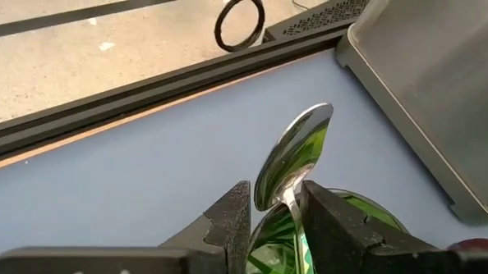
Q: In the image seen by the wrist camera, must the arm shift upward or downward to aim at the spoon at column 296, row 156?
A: Camera frame says up.
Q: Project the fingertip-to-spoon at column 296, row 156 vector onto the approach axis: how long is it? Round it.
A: 1 centimeter or so.
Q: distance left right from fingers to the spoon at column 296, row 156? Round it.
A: About 1 centimeter to the right.
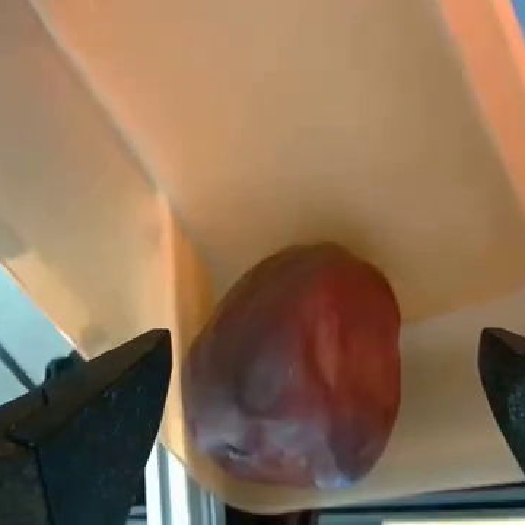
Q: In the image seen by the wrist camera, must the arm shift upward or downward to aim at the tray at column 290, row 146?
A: Camera frame says up.
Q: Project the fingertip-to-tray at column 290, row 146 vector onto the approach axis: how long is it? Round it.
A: 7 centimeters or so.
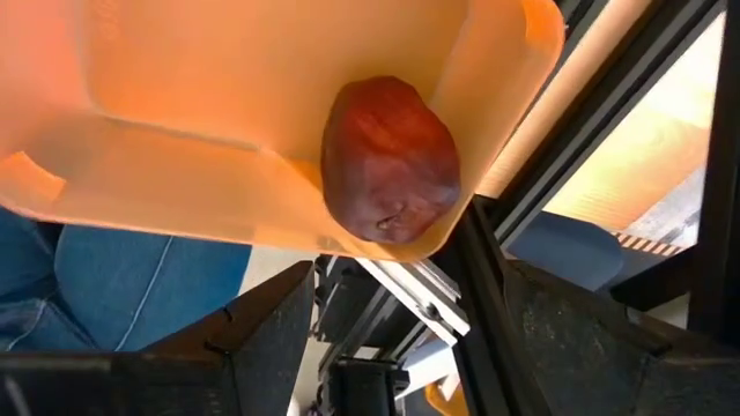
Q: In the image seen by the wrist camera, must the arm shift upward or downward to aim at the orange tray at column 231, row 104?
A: Camera frame says up.
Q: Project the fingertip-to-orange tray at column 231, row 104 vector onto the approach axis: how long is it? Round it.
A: 11 centimeters or so.
